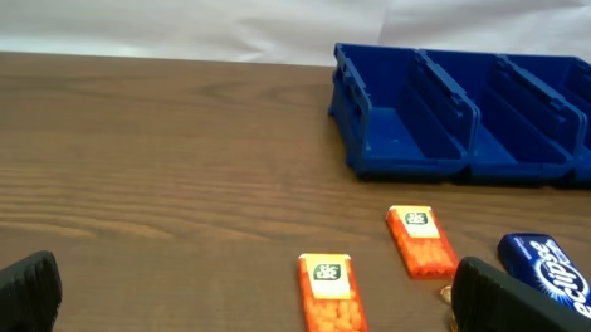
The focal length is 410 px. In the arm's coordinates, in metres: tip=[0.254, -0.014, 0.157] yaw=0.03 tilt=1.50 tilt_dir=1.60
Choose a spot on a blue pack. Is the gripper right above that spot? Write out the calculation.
Blue pack: at (535, 259)
Going straight down, the gripper lands: below the picture
Error right in the picture ≈ 0.207 m
Error up in the picture ≈ 0.149 m
Picture right, in the arm's axes = (cos(yaw), sin(yaw)) = (cos(0.03), sin(0.03)) = (1.000, 0.030)
Picture up, in the arm's axes = (-sin(yaw), cos(yaw)) = (-0.030, 1.000)
Move = error right × picture right + error up × picture up = 0.207 × (1.000, 0.030) + 0.149 × (-0.030, 1.000) = (0.203, 0.155) m
New position = tip + move = (0.254, -0.014) + (0.203, 0.155) = (0.457, 0.141) m
Distance to move = √(0.203² + 0.155²) = 0.255 m
Lined up (within 0.02 m)? 0.255 ≥ 0.02, so no
